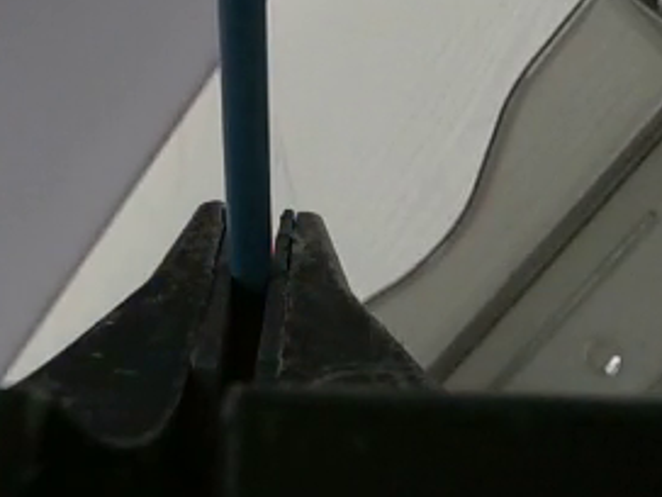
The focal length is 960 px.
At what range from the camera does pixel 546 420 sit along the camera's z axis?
0.035m

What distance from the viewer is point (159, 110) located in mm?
371

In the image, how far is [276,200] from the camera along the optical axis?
0.343 metres

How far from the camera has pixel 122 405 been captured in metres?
0.076

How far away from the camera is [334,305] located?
4.06 inches

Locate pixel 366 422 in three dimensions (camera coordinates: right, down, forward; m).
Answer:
(0.001, 0.006, 0.035)

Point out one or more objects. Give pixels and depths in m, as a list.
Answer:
- grey bin [648,239]: 0.261 m

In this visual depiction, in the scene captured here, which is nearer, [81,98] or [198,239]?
[198,239]

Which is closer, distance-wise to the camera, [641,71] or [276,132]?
[641,71]

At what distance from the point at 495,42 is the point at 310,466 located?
279 millimetres

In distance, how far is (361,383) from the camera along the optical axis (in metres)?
0.083

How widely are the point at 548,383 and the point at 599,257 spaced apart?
0.038 m

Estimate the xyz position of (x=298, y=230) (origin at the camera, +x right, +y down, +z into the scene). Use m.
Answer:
(-0.005, -0.003, 0.132)

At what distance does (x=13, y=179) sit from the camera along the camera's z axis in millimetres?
354

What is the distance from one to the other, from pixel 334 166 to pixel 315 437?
0.973 feet

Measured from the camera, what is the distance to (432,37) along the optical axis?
1.026 ft

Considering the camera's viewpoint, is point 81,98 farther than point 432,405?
Yes
